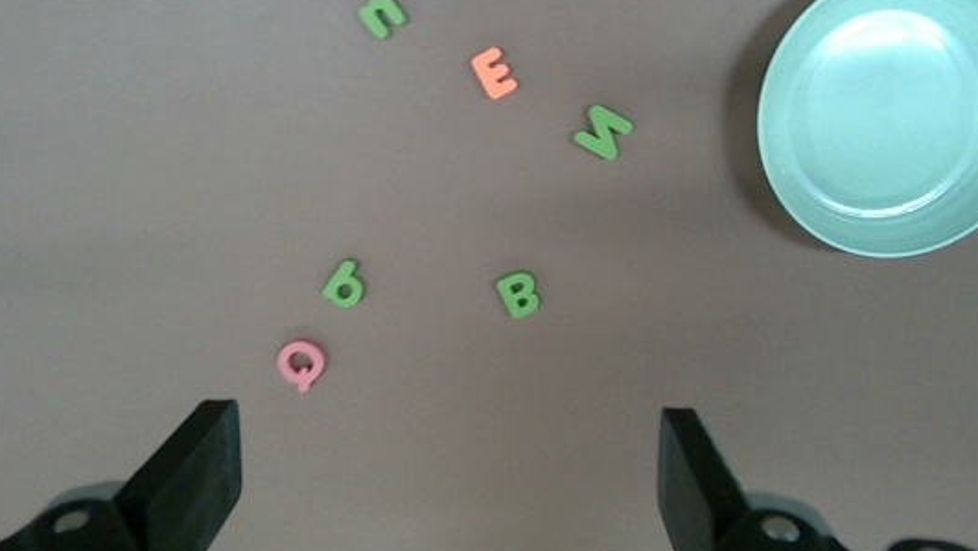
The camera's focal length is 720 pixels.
(1) How much more forward travel do the fingers need to be level with the green letter seen at [516, 288] in centimeters? Answer in JSON.
Solution: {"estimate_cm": 35.0}
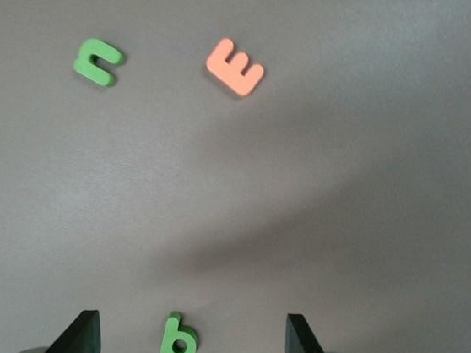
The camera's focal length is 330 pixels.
(2) How much more forward travel do the fingers need to be level with the small green letter seen at [175, 333] in centimeters? Answer in JSON.
Solution: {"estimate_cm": 5.9}
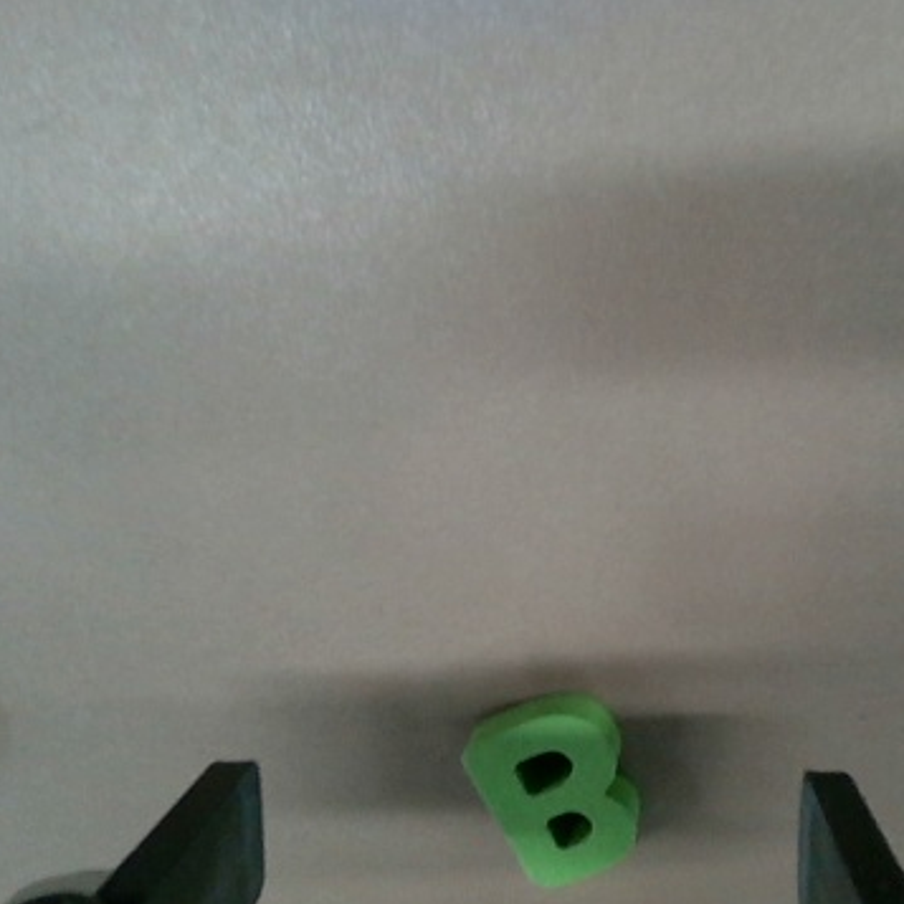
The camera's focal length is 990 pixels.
(3) How much more forward travel do the fingers need to be level with the green letter seen at [543, 758] in centimeters? Answer in JSON.
Solution: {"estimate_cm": 0.8}
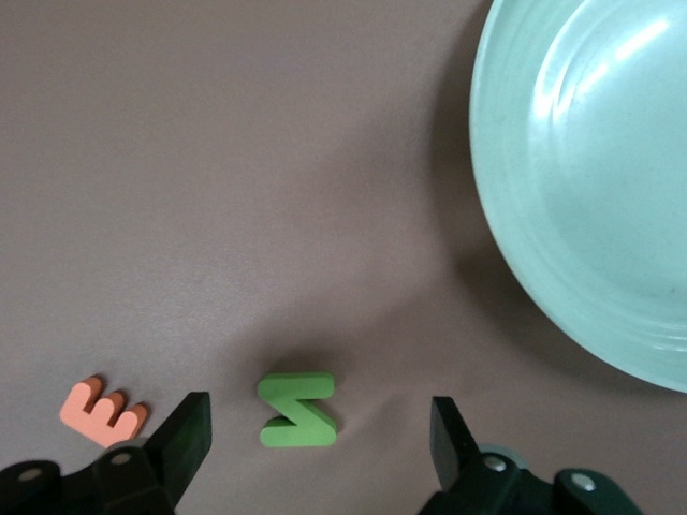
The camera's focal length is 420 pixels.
(4) How much more forward travel do the fingers need to be level with the mint green plate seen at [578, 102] in centimeters? Answer in JSON.
Solution: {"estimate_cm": 1.1}
